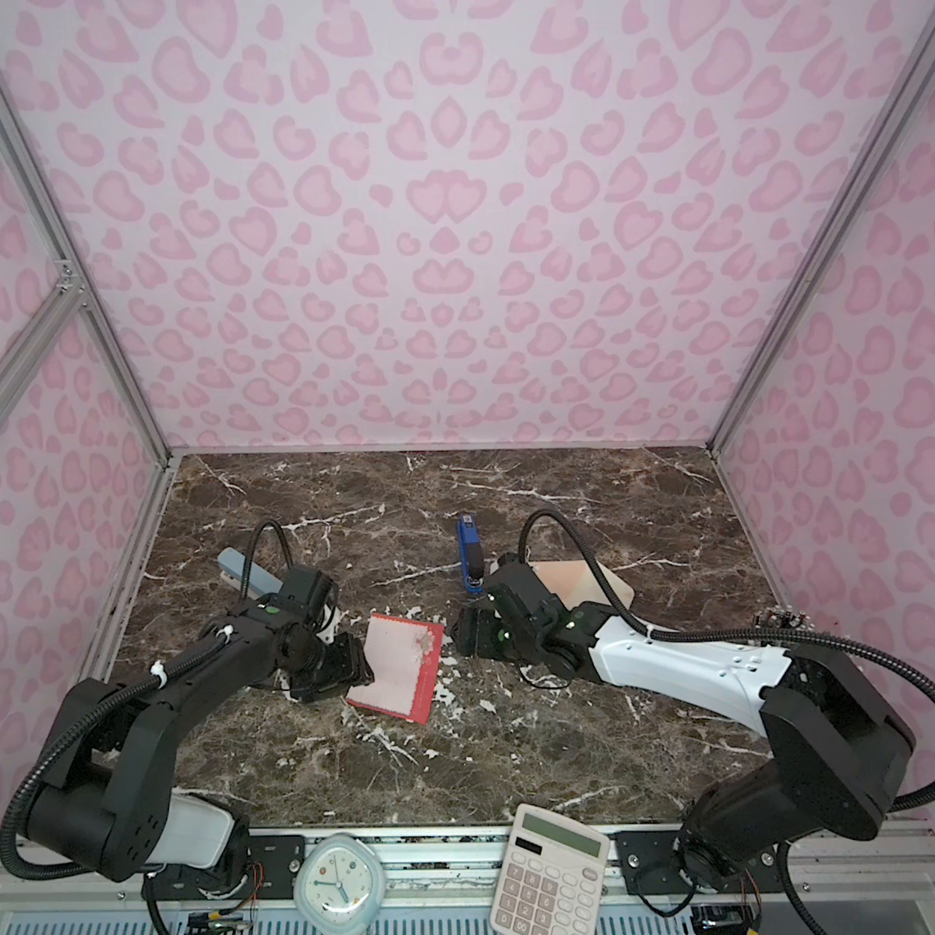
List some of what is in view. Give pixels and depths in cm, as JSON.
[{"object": "aluminium base rail", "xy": [437, 869], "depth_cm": 75.3}, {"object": "white calculator", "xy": [551, 878], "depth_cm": 72.1}, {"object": "white round clock", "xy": [340, 882], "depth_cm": 71.3}]
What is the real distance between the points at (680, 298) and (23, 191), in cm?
104.3
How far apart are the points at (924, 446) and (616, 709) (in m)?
0.553
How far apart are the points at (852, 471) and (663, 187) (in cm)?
52.9
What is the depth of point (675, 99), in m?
0.794
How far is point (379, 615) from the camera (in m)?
0.982
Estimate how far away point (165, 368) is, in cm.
111.2
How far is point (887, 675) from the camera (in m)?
0.848
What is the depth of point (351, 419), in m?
1.211
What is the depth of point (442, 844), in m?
0.776
